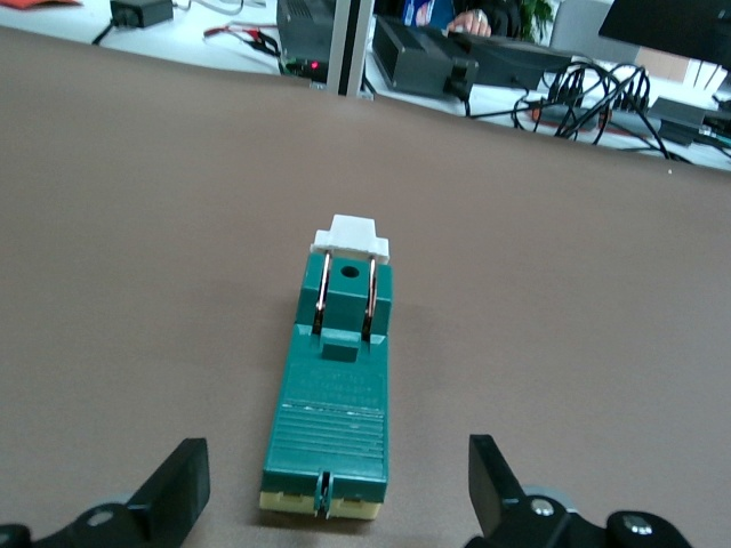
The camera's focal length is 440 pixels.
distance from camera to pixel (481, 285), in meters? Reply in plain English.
Pixel (481, 285) lies at roughly 0.290 m from the camera.
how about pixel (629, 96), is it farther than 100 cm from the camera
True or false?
False.
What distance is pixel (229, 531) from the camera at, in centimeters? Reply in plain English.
Pixel (229, 531) sits 15.2 cm from the camera.
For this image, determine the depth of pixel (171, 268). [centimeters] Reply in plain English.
The depth of pixel (171, 268) is 24.8 cm.
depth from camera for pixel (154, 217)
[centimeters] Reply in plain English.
Pixel (154, 217) sits 28.2 cm from the camera.
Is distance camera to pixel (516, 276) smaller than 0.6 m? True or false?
True.
